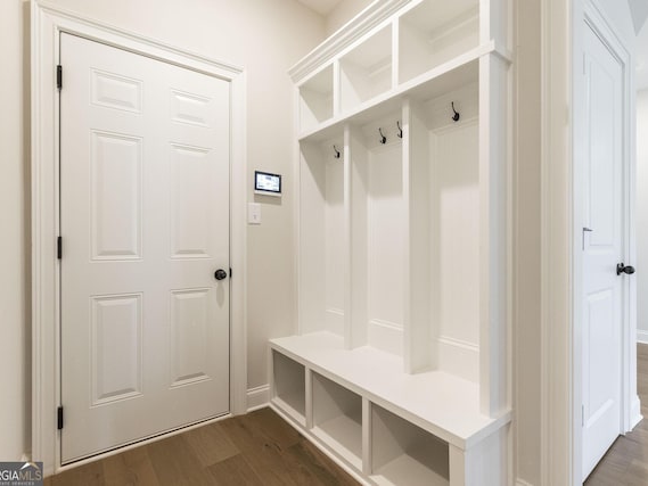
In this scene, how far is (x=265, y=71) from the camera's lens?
7.49 ft

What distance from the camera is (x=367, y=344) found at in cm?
209

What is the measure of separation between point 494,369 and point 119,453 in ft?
6.20

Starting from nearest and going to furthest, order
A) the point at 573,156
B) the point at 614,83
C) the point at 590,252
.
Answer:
the point at 573,156
the point at 590,252
the point at 614,83

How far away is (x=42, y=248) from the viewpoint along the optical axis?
5.21 feet

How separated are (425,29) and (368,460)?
7.08ft

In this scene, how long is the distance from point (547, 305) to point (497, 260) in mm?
257

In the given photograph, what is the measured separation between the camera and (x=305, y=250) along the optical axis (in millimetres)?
2383

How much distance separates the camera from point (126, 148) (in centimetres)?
181

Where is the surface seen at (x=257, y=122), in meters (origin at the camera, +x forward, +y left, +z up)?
(2.24, 0.44, 0.81)

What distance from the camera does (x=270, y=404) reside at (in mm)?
2243

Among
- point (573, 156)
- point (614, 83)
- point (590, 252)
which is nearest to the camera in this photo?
point (573, 156)

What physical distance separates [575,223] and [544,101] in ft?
1.64

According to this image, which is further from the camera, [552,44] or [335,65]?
[335,65]

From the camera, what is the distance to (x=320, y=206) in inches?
96.5

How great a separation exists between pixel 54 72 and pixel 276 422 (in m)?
2.20

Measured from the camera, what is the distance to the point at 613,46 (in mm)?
1708

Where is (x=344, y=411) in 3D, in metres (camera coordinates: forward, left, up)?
(2.04, -0.13, -1.04)

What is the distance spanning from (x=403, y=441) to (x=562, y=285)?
41.9 inches

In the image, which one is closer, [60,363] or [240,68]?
[60,363]

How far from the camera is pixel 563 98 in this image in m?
1.26

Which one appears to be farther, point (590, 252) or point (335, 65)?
point (335, 65)

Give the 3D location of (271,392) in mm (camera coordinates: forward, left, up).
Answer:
(2261, 352, -1011)
